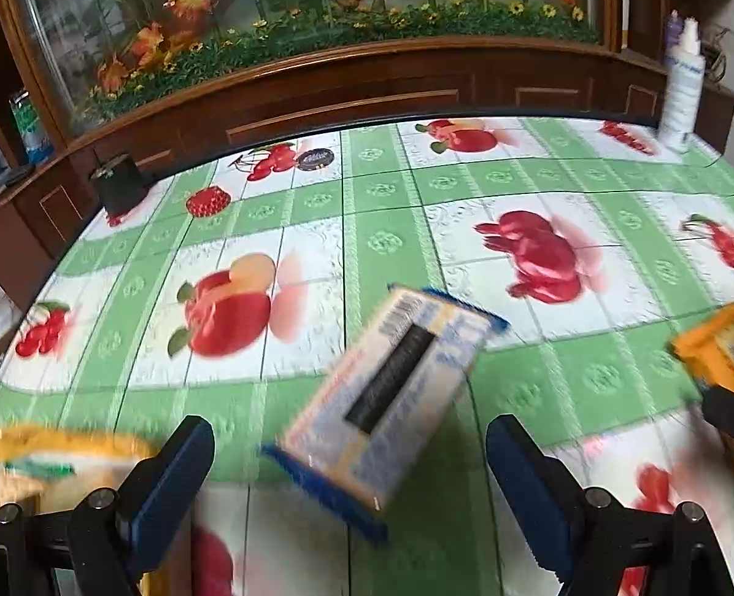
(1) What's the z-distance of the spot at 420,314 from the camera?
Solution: Its depth is about 18.3 centimeters.
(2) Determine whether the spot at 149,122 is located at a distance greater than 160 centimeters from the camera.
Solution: no
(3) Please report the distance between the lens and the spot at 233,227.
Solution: About 29.5 centimeters.
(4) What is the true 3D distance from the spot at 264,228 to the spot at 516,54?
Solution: Roughly 100.6 centimeters in a straight line.
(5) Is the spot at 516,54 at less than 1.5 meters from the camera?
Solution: yes
